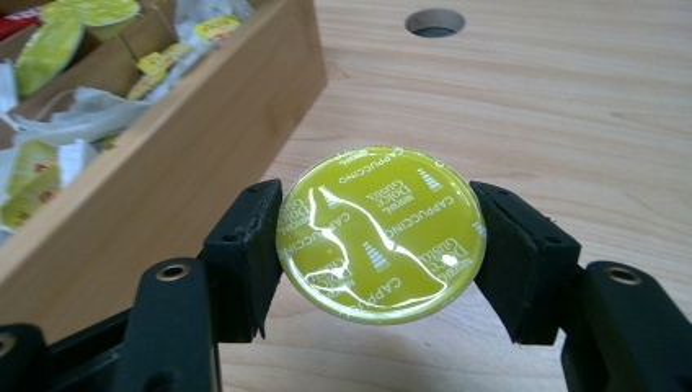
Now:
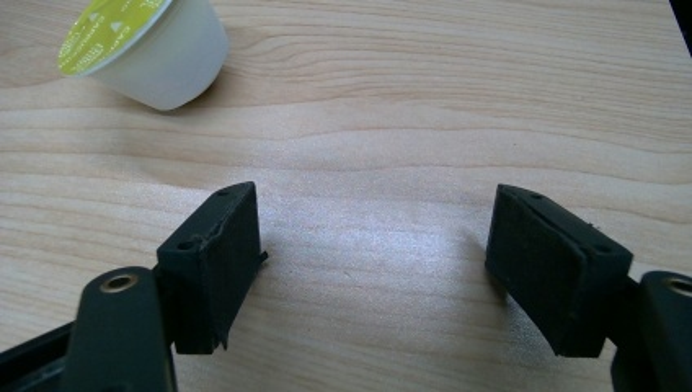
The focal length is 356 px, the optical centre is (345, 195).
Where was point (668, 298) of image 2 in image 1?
on the gripper
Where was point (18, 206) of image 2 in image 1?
out of view
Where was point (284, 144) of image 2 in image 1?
out of view
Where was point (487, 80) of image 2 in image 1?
out of view
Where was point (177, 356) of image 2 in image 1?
on the gripper
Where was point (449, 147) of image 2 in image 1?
out of view
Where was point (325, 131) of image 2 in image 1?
out of view
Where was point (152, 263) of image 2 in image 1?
on the gripper
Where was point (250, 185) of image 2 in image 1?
on the gripper
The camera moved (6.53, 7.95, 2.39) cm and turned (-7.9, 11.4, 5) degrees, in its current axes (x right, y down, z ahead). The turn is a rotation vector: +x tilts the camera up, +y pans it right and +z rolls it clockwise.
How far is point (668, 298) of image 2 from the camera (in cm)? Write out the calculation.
Same point in image 1: it moves with the camera, so can't triangulate
Depth ~ 5.5 cm
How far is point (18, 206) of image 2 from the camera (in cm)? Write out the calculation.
Same point in image 1: out of view, so can't triangulate
Depth ~ 11.3 cm
